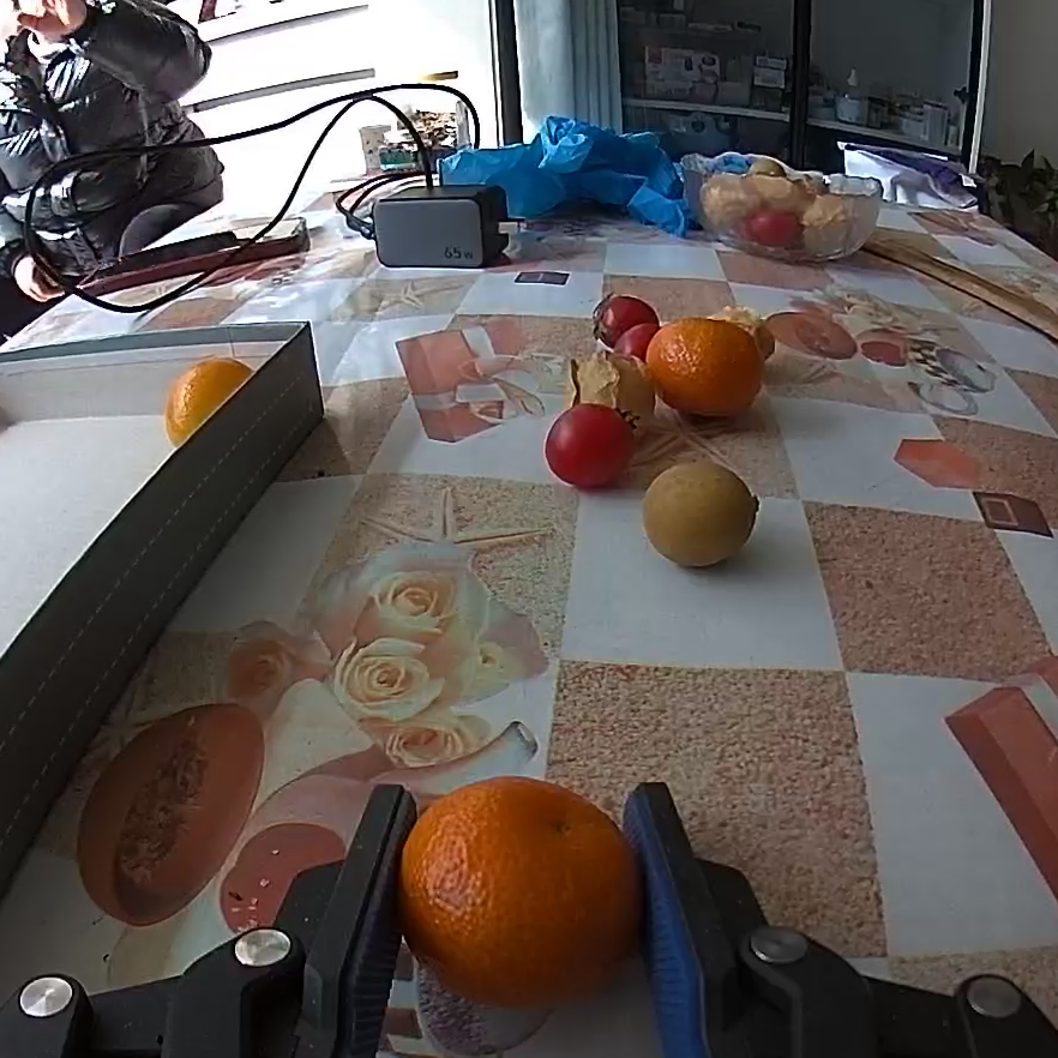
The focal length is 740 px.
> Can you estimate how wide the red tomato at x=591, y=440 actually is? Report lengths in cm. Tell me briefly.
2.4 centimeters
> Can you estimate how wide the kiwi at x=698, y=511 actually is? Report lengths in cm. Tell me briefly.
2.8 centimeters
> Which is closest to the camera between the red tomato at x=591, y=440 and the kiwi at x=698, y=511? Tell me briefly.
That's the kiwi.
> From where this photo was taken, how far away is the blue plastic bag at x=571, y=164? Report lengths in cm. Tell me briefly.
Depth: 39.3 centimeters.
